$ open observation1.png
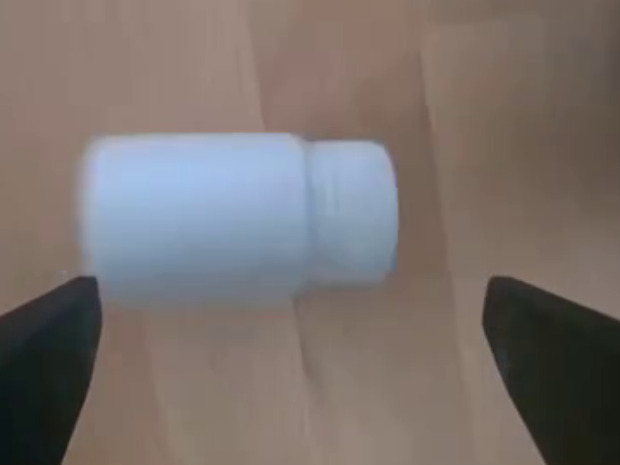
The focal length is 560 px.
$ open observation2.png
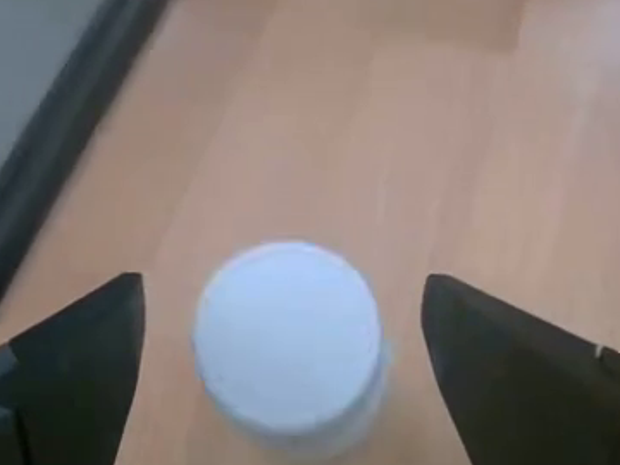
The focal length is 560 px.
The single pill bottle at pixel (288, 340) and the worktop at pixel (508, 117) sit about 127 millimeters from each other.
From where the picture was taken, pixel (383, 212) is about 176 millimeters away.
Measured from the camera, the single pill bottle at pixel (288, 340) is 91 millimeters away.
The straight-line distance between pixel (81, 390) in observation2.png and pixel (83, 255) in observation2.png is 119 millimeters.
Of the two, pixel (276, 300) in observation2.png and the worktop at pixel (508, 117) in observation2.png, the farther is the worktop at pixel (508, 117) in observation2.png.
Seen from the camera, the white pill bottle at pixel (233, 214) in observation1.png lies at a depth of 117 millimeters.
